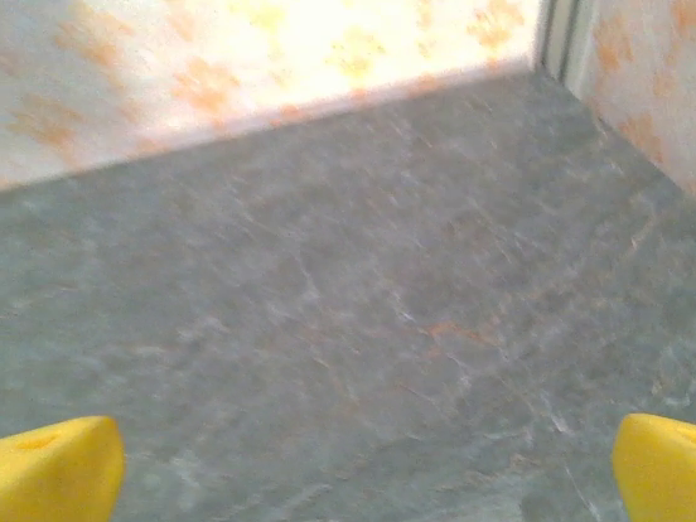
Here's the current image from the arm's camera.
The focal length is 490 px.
Checking: how far is pixel [81, 5] from my camera right now? In cm, please. Leave out the unit.

38.7

Find the distance between pixel [131, 270] and the camera. In cm, please. Leave out the unit.

35.3

How much distance separates the camera from pixel [655, 429]? In cm, please. Leave out the unit.

8.1

Between pixel [362, 178] and pixel [77, 378], what's the distance? In cm, please. Leave out the unit.

23.8

How far into the scene is pixel [77, 378], counting from the camera? In cm, please. Leave out the unit.

29.5

As seen in the photo, which lies farther from the camera: pixel [641, 382] or pixel [436, 48]?

pixel [436, 48]

the depth at pixel [362, 178]? In cm, please. Leave out the unit.

39.2

